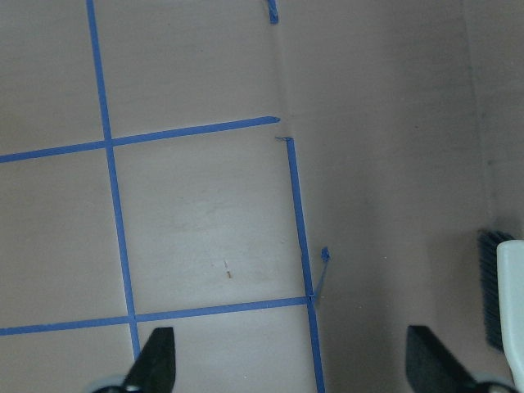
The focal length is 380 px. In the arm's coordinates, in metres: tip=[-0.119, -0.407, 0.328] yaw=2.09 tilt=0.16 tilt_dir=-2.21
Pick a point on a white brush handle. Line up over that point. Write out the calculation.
White brush handle: pixel (510, 251)
Spot straight below the gripper: (292, 249)
Gap right in the picture ≈ 0.240 m
Gap up in the picture ≈ 0.001 m
Picture right, in the arm's axes = (cos(yaw), sin(yaw)) = (cos(2.09), sin(2.09)) = (-0.496, 0.868)
Picture up, in the arm's axes = (-sin(yaw), cos(yaw)) = (-0.868, -0.496)
Move = gap right × picture right + gap up × picture up = 0.240 × (-0.496, 0.868) + 0.001 × (-0.868, -0.496) = (-0.120, 0.208) m
Goal = tip + move = (-0.119, -0.407) + (-0.120, 0.208) = (-0.239, -0.199) m
Length of the move = √((-0.120)² + 0.208²) = 0.240 m
Lined up to begin with (within 0.02 m)? 0.240 ≥ 0.02, so no
